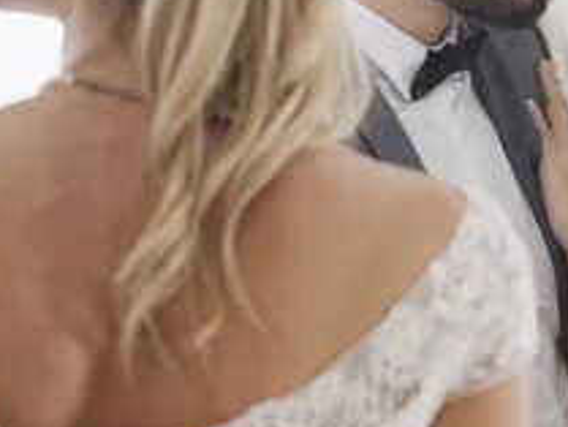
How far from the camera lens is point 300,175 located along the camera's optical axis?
193 cm

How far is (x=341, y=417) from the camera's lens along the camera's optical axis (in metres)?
1.87

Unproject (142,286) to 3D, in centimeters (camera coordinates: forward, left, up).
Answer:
(190, 12, -6)

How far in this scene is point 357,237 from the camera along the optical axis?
1.90 metres

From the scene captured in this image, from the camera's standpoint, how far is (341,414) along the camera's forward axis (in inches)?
73.5

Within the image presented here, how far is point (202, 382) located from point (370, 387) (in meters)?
0.15

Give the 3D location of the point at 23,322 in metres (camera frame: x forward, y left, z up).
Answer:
(1.92, 0.23, -0.10)

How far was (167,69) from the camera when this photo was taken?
1.92 meters

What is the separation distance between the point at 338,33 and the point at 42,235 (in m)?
0.32

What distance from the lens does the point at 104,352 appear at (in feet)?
6.27

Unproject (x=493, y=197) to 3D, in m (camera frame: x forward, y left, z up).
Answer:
(2.01, -0.19, 0.02)

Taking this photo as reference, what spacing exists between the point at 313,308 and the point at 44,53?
34 centimetres

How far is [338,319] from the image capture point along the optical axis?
1886mm

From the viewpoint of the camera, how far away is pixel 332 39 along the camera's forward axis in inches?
76.9

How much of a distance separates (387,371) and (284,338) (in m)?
0.10

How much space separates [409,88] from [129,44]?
0.91ft

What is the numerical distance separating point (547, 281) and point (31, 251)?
48 cm

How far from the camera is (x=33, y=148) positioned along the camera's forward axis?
1.94 metres
